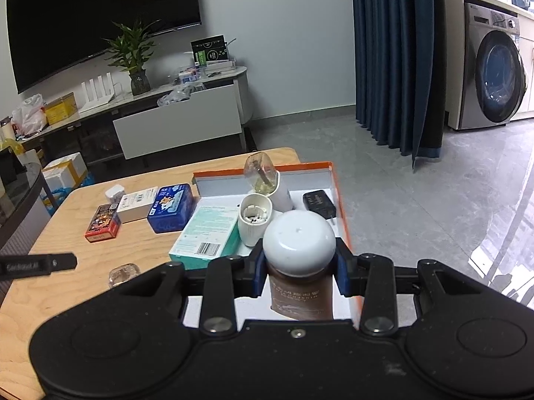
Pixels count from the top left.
[request] In the real world, how wide is the white round cap @ (299, 240)?
A: 15.6 cm
B: 8.9 cm
C: 5.1 cm
D: 2.9 cm
[reply] D
[request] the teal box @ (208, 237) vs the white round cap @ (299, 240), which is further away
A: the white round cap
B: the teal box
[reply] B
